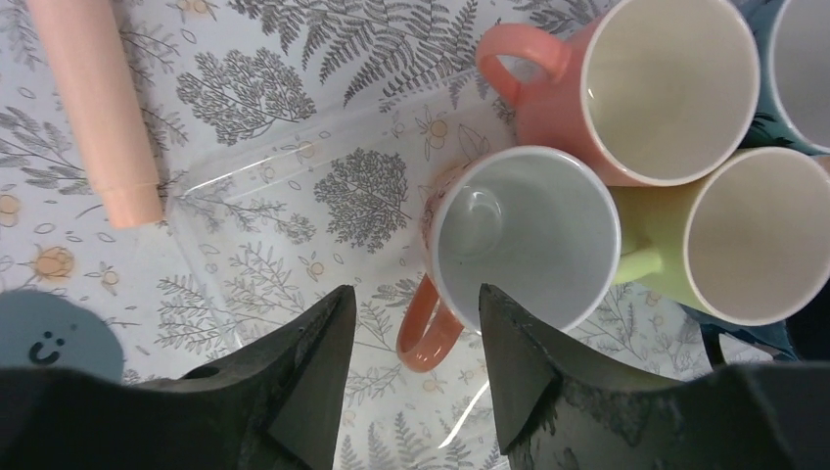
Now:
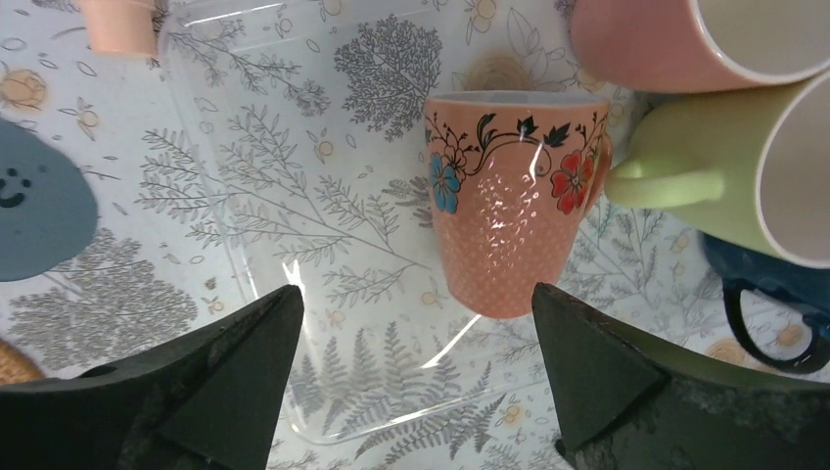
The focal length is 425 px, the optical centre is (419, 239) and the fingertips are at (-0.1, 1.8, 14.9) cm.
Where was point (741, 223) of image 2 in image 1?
[681, 290]
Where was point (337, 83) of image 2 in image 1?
[319, 212]
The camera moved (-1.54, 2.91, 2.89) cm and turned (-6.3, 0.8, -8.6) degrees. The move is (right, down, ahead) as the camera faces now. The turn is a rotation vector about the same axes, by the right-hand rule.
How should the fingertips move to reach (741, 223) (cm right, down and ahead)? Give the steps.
In image 1: (681, 290)
Lens distortion: small
Corrected for the turn = (681, 290) rotated by (6.3, -0.8, 8.6) degrees = (663, 280)
Disparity in x = 663 - 741 = -78 px
Pixels from centre = 663 - 419 = 244 px
Depth = (focal length × move right - pixels from centre × move ahead) / disparity = (425 × (-1.54) - 244 × 2.89) / (-78) = (-654.5 - 705.16) / (-78) = -1359.66 / (-78) = 17.4 cm
Right of the camera ≈ 13.4 cm
Down from the camera ≈ -0.7 cm
Offset = (right, down, depth) - fingertips = (13.4, -0.7, 17.4) - (-0.1, 1.8, 14.9) = (13.5, -2.5, 2.5) cm
Would the fingertips close on that exact spot? no
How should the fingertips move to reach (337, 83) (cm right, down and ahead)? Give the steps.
In image 1: (319, 212)
Lens distortion: small
Corrected for the turn = (319, 212) rotated by (6.3, -0.8, 8.6) degrees = (320, 149)
Disparity in y = 149 - 83 = 66 px
Pixels from centre = 149 - 239 = -90 px
Depth = (focal length × move down - pixels from centre × move ahead) / disparity = (425 × 2.91 - (-90) × 2.89) / 66 = (1236.75 - (-260.1)) / 66 = 1496.85 / 66 = 22.7 cm
Right of the camera = (x - centre x) × depth / focal length = (337 - 419) × 22.7 / 425 = -4.4 cm
Down from the camera = (y - centre y) × depth / focal length = (83 - 239) × 22.7 / 425 = -8.3 cm
Offset = (right, down, depth) - fingertips = (-4.4, -8.3, 22.7) - (-0.1, 1.8, 14.9) = (-4.3, -10.1, 7.8) cm
Would the fingertips close on that exact spot? no
